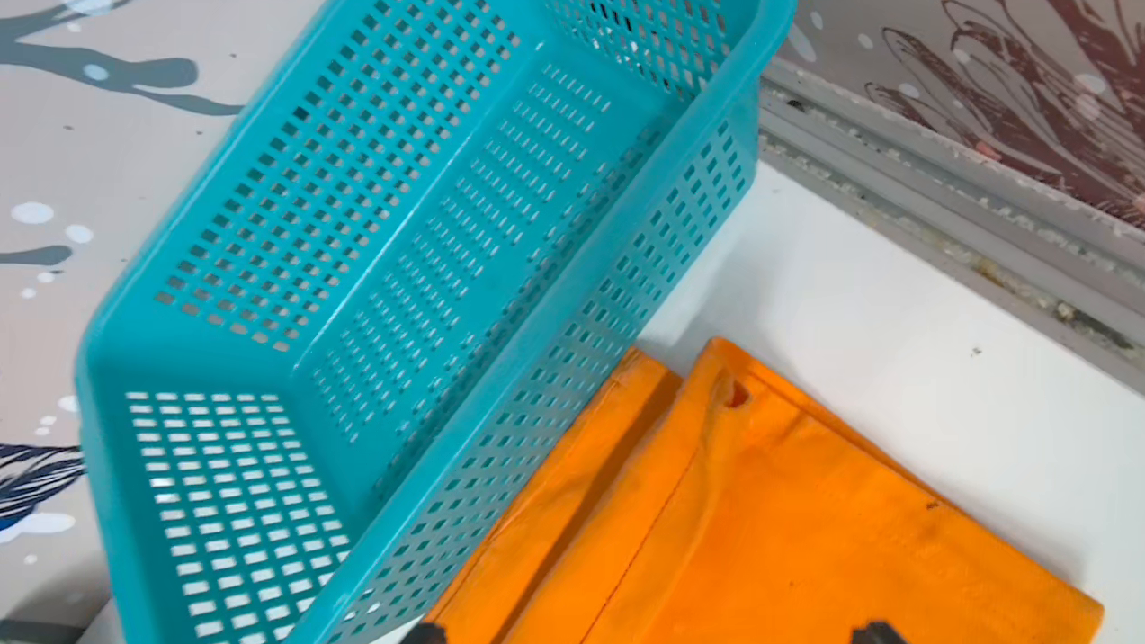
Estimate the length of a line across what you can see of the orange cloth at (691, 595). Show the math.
Actual size ≈ 27.6 cm
Edges: (443, 597), (1079, 592)
Size in the image = √((1079 - 443)² + (597 - 592)²) = 636 px
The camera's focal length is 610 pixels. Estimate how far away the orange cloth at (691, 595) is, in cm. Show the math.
Distance from the camera = focal length × actual size / size in the image = 610 × 27.6 / 636 = 26.5 cm
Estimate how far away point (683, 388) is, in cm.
28.5
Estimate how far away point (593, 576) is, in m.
0.277
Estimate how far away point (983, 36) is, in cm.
24.4
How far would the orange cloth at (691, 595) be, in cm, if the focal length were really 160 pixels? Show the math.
Distance from the camera = focal length × actual size / size in the image = 160 × 27.6 / 636 = 6.9 cm
